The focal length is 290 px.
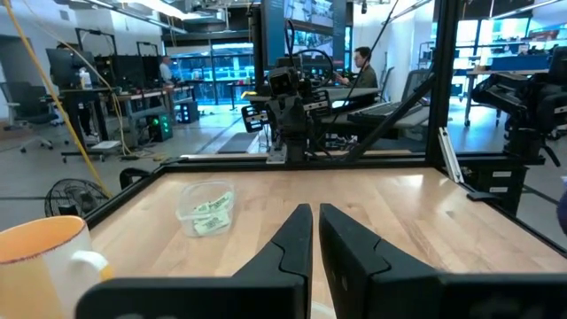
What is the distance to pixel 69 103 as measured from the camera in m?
3.79

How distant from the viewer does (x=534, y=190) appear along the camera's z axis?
252.5 centimetres

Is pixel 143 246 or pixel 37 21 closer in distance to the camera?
pixel 143 246

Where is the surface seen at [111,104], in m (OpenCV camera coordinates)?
(-2.587, -0.867, 4.215)

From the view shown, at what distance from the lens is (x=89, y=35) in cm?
442.5

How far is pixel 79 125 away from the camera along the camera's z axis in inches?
156.48

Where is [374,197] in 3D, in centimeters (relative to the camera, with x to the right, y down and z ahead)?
(17.7, 6.9, 57.5)

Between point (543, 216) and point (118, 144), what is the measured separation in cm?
481.6

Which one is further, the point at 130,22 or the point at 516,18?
the point at 130,22

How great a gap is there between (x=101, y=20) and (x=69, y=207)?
461.9 cm

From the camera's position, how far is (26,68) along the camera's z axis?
4425mm

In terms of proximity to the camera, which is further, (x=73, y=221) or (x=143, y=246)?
(x=143, y=246)

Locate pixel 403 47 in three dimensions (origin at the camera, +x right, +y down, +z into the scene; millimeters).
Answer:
(1860, -1822, 4507)

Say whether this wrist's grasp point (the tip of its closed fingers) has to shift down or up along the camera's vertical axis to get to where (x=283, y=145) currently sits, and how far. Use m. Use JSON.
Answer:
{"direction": "up", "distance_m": 0.070}

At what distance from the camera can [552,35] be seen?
3967 millimetres

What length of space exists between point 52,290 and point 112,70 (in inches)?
169.42

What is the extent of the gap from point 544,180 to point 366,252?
359.4cm

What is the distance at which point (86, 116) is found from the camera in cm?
430.2

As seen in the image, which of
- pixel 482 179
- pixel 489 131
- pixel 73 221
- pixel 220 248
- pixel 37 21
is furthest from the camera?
pixel 37 21

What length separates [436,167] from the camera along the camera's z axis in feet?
2.37

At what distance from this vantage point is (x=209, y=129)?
5154 millimetres

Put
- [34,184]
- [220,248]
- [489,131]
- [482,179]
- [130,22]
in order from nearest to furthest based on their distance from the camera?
1. [220,248]
2. [482,179]
3. [34,184]
4. [489,131]
5. [130,22]

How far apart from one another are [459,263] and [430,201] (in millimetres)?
194

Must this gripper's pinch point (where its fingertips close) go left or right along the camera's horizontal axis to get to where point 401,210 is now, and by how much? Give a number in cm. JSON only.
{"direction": "right", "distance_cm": 19.9}

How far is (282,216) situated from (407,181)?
1.040 ft

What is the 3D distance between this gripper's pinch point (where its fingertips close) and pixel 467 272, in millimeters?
344

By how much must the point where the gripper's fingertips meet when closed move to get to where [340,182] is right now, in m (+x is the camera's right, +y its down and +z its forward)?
(0.115, 0.027, 0.545)
